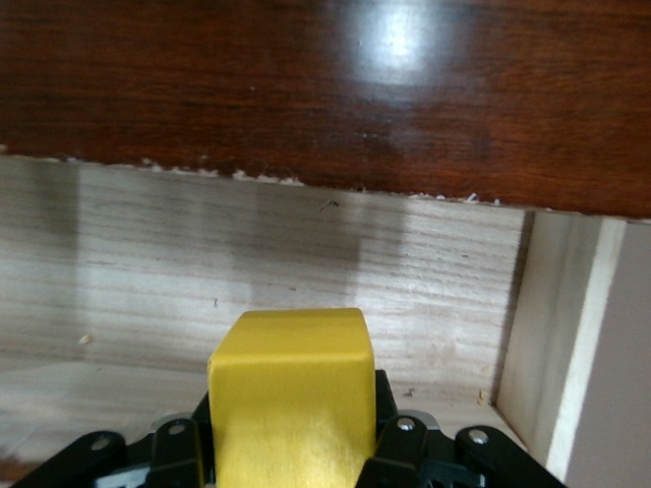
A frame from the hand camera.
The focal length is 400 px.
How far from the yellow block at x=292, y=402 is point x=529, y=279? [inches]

5.4 in or so.

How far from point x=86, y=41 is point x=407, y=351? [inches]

7.4 in or so.

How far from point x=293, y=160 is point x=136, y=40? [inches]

2.2 in or so.

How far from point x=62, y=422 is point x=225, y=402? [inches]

4.0 in or so.

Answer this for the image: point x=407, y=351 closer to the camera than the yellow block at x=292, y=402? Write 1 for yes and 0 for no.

0

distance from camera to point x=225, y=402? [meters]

I'd say 0.119 m.

